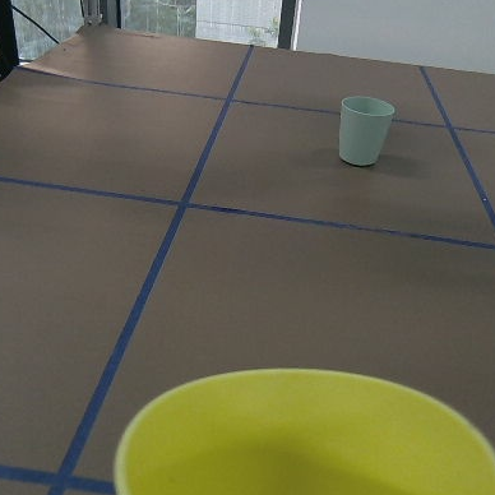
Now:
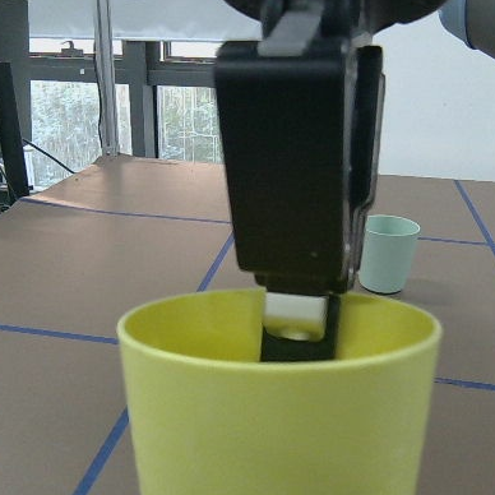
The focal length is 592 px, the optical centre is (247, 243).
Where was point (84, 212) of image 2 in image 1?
[82, 83]
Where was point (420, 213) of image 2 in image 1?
[388, 96]
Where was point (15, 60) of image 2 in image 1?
out of view
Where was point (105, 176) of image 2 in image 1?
[91, 47]
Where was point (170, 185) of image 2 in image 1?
[156, 59]
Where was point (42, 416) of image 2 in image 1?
[93, 253]
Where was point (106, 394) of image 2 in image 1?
[141, 238]
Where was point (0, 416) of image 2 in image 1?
[58, 253]
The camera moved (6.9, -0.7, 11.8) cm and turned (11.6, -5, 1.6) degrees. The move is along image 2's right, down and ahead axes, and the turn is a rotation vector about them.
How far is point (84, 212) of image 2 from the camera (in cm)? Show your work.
Same point in image 1: (82, 83)
Lens distortion: small
Without the rotation = (82, 83) rotated by (-11.6, 5, -1.6) degrees = (138, 212)
Parallax in x = 138 − 84 = 54 px
Pixels from centre = 138 − 247 = -109 px
Depth = (focal length × move right − pixels from centre × move ahead) / parallax = (592 × 6.9 − (-109) × 11.8) / 54 = (4084.8 − (-1286.2)) / 54 = 5371 / 54 = 99.5 cm
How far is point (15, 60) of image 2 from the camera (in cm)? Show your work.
Same point in image 1: out of view, so can't triangulate
Estimated depth ≈ 121.3 cm
